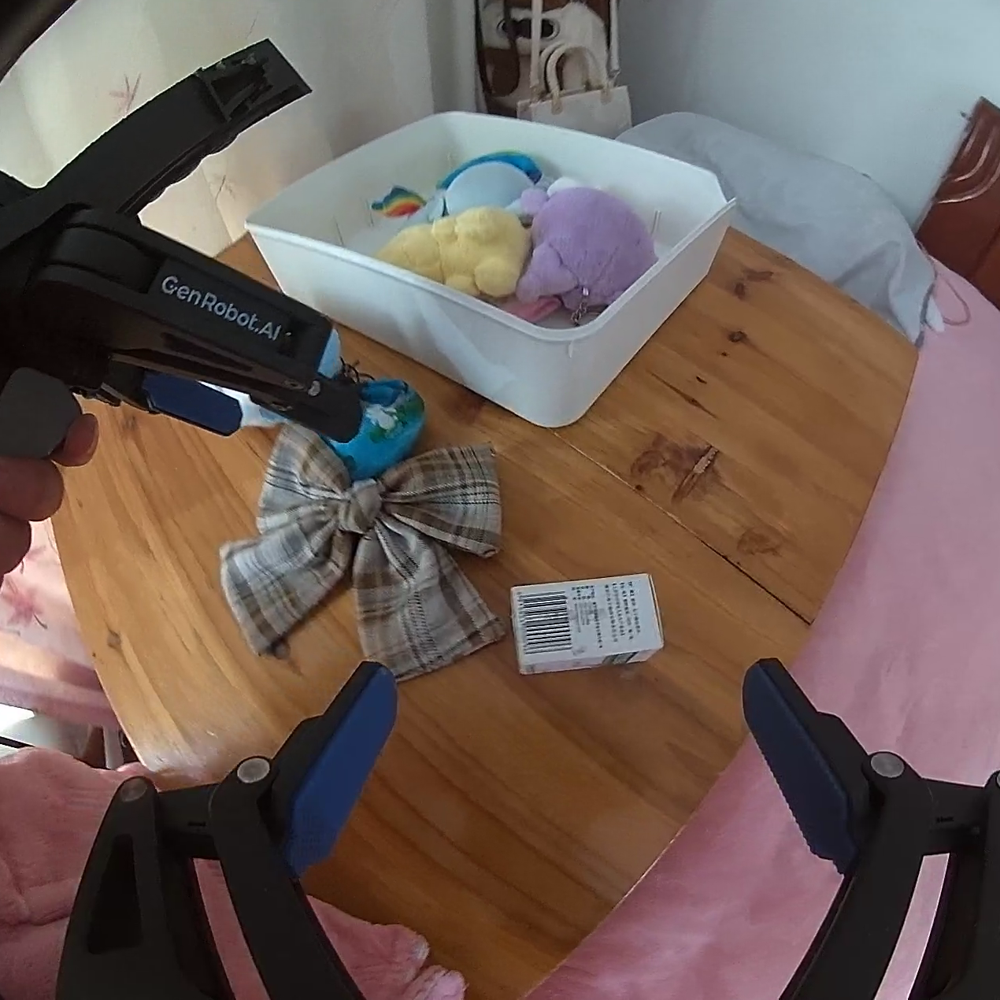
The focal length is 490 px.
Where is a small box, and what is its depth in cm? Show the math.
Location: (587, 623)
Opposite edges: (512, 631), (660, 616)
Size in pixels = √((660 - 512)² + (631 - 616)²) = 149 px
Actual size ≈ 5.8 cm
Depth = focal length × actual size / size in pixels = 490 × 5.8 / 149 = 19.1 cm
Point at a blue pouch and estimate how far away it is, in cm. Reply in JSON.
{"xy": [383, 438], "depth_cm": 23.0}
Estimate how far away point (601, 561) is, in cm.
24.4
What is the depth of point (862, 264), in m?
0.479
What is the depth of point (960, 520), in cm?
37.9
